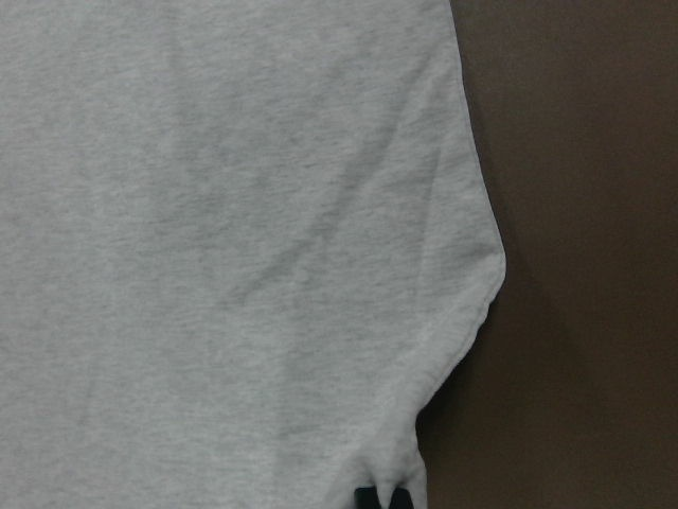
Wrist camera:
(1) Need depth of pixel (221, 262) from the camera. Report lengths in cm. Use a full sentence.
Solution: The picture puts pixel (221, 262) at a depth of 24.4 centimetres.
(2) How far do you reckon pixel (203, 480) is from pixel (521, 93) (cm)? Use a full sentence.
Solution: The Euclidean distance from pixel (203, 480) to pixel (521, 93) measures 23.6 centimetres.
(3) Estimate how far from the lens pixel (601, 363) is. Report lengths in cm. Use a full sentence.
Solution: In this image, the depth of pixel (601, 363) is roughly 21.1 centimetres.
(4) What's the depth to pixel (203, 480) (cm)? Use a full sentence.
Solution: The picture puts pixel (203, 480) at a depth of 23.4 centimetres.
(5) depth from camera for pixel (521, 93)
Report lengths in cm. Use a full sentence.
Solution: The estimated depth of pixel (521, 93) from the camera is 22.7 centimetres.
